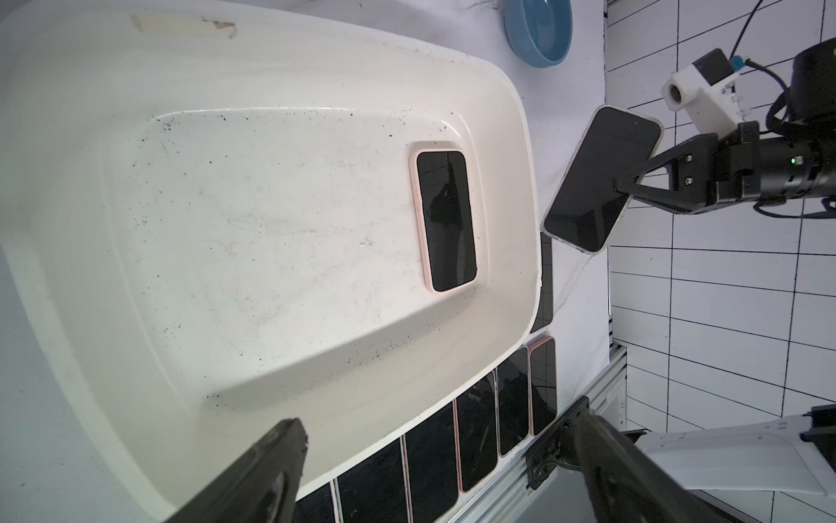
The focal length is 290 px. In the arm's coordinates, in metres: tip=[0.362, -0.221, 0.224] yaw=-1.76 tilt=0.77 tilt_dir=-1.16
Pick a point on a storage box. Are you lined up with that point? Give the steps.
Storage box: pixel (227, 236)
Spot straight below the gripper: (284, 311)
Gap right in the picture: about -0.038 m
Gap up in the picture: about 0.060 m
Picture right, in the arm's axes = (cos(yaw), sin(yaw)) = (cos(-1.76), sin(-1.76)) = (-0.188, -0.982)
Picture up, in the arm's axes = (-sin(yaw), cos(yaw)) = (0.982, -0.188)
Move = gap right * picture right + gap up * picture up = -0.038 * (-0.188, -0.982) + 0.060 * (0.982, -0.188) = (0.066, 0.026) m
New position = tip + move = (0.362, -0.221) + (0.066, 0.026) = (0.428, -0.195) m
Length of the move = sqrt(0.066^2 + 0.026^2) = 0.071 m
Lined up (within 0.02 m)? 0.071 >= 0.02, so no
